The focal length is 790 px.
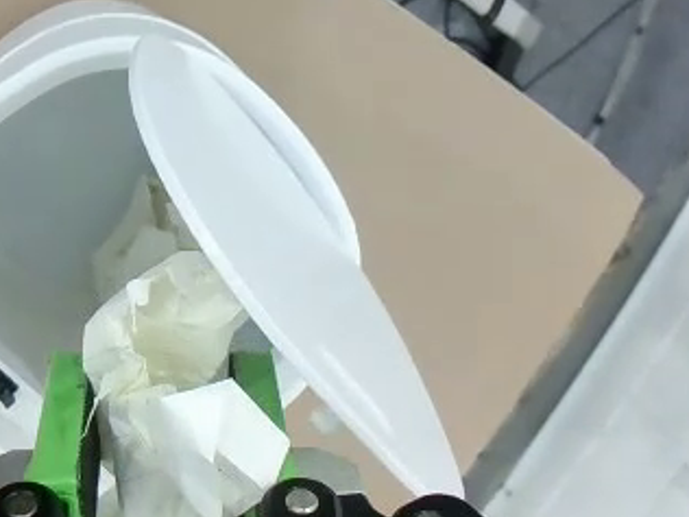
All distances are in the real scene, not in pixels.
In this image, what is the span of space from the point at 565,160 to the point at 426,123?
0.300ft

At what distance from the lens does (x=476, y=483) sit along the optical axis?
167.9 cm

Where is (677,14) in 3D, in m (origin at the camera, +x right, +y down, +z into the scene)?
(0.694, -0.485, 1.486)

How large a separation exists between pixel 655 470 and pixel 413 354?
115.5cm

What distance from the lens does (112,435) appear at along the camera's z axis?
126mm

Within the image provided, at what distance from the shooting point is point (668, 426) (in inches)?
55.41

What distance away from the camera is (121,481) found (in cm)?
12.6

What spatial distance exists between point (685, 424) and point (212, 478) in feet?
4.760

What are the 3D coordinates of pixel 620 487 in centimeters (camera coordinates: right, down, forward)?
(53.8, 43.7, 143.1)

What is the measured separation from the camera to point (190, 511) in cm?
12.4

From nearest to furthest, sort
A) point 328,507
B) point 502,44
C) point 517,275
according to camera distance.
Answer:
1. point 328,507
2. point 517,275
3. point 502,44

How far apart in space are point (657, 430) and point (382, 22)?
1290mm

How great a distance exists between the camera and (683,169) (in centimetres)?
161.1

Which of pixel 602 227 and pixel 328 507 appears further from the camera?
pixel 602 227

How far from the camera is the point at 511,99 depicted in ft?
1.293

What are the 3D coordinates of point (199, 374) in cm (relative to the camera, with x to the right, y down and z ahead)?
(-2.3, 1.9, 12.7)

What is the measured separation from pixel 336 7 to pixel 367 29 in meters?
0.018

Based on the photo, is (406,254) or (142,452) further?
(406,254)

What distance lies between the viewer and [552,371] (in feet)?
5.391

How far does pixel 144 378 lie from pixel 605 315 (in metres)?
1.621

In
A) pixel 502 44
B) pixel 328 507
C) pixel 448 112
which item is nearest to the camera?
pixel 328 507

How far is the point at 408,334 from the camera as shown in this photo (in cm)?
42.6

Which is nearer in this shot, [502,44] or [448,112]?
[448,112]
